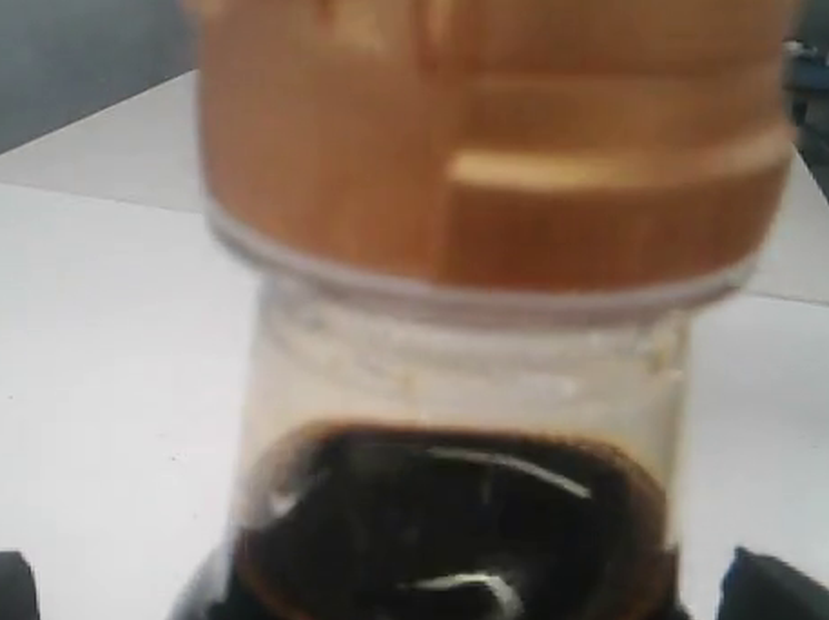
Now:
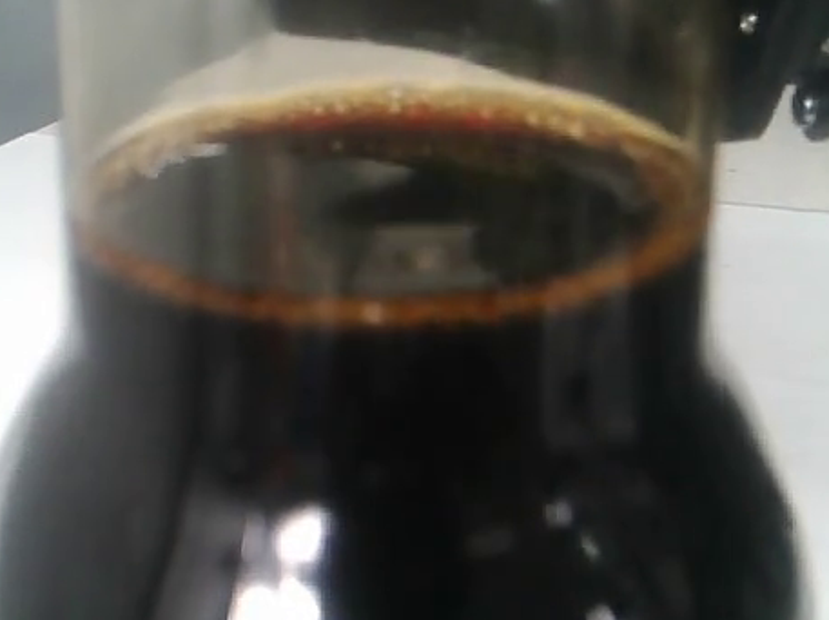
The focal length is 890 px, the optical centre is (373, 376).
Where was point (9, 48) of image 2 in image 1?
out of view
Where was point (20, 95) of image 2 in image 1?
out of view
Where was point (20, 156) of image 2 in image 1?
out of view
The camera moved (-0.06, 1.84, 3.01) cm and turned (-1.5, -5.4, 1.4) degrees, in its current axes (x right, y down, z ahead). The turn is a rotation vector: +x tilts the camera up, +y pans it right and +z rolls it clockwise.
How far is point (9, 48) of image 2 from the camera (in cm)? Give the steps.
Same point in image 1: out of view, so can't triangulate
Estimated depth ≈ 109.7 cm
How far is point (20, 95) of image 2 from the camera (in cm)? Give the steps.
Same point in image 1: out of view, so can't triangulate
Estimated depth ≈ 112.8 cm
